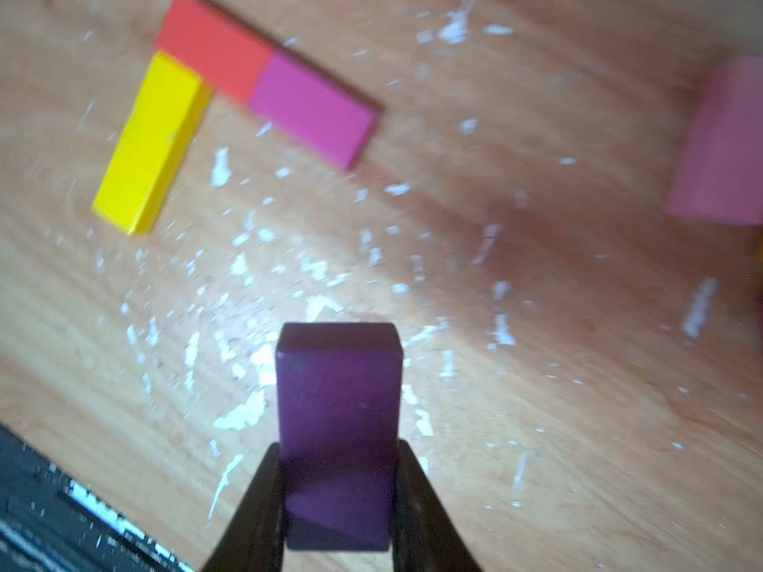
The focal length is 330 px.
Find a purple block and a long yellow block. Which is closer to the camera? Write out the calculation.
Purple block: pixel (340, 361), depth: about 7.6 cm
Long yellow block: pixel (168, 110), depth: about 18.1 cm
Depths: 7.6 < 18.1
Closer: purple block
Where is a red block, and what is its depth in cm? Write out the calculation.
Location: (204, 39)
Endpoints: (165, 16), (259, 75)
Size in pixels = sqrt((259 - 165)^2 + (75 - 16)^2) = 111 px
Physical size: about 6.0 cm
Distance from the camera = focal length * physical size / size in pixels = 330 * 6.0 / 111 = 17.8 cm
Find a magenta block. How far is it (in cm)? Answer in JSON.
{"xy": [726, 151], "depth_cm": 13.9}
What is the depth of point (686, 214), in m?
0.155
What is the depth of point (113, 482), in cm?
22.5
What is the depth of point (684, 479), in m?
0.170
